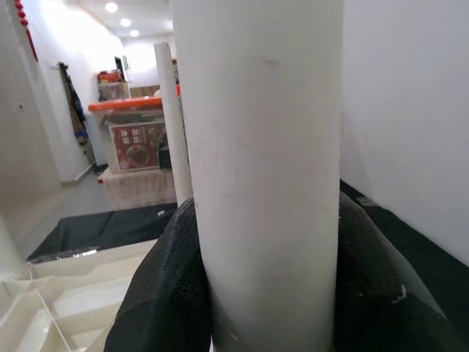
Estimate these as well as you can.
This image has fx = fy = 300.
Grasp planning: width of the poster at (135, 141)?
0.177 metres

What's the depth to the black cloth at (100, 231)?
0.796 metres

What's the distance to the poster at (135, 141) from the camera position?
1.206 metres

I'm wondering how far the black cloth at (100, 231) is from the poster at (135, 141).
0.503 metres

